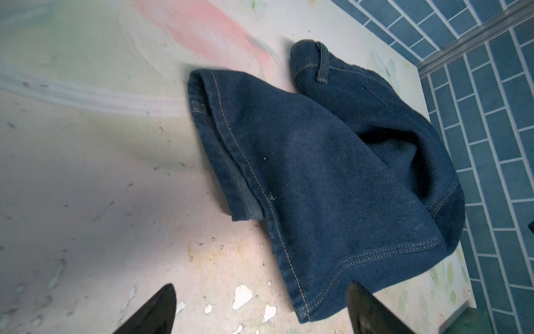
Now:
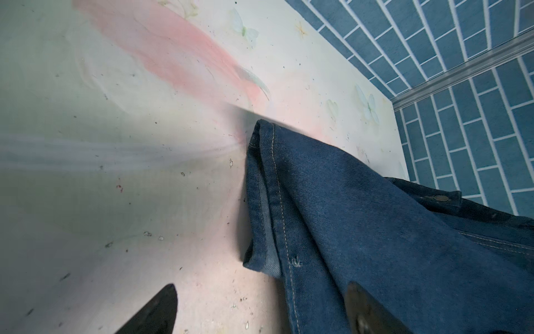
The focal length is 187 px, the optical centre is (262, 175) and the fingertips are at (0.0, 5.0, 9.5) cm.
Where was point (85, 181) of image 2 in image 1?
[138, 122]
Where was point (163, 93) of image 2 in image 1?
[188, 59]
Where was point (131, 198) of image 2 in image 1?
[169, 137]
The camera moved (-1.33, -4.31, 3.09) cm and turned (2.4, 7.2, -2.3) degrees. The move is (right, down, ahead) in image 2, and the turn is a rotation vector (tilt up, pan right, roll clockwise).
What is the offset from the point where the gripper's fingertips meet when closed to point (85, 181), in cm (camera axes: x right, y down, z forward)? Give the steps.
Same point in image 1: (138, 122)
Lens distortion: small, but non-square pixels can throw off triangulation
Depth ≈ 11.4 cm
Right of the camera = (x − centre x) × depth / focal length = (85 − 262) × 11.4 / 187 = -10.8 cm
Down from the camera = (y − centre y) × depth / focal length = (181 − 175) × 11.4 / 187 = 0.4 cm
Offset = (right, down, depth) − fingertips = (-10.8, 0.4, 11.4) − (0.0, 5.0, 9.5) = (-10.8, -4.6, 1.9) cm
If I closed now, would that point be between the fingertips? no
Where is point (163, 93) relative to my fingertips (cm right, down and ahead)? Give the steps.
Same point in image 1: (188, 59)
Lens distortion: small, but non-square pixels can throw off triangulation
Depth ≈ 15.2 cm
Right of the camera ≈ -8.0 cm
Down from the camera ≈ -6.3 cm
Offset = (right, down, depth) − fingertips = (-8.0, -6.3, 15.2) − (0.0, 5.0, 9.5) = (-8.0, -11.3, 5.7) cm
If I closed now, would that point be between the fingertips? no
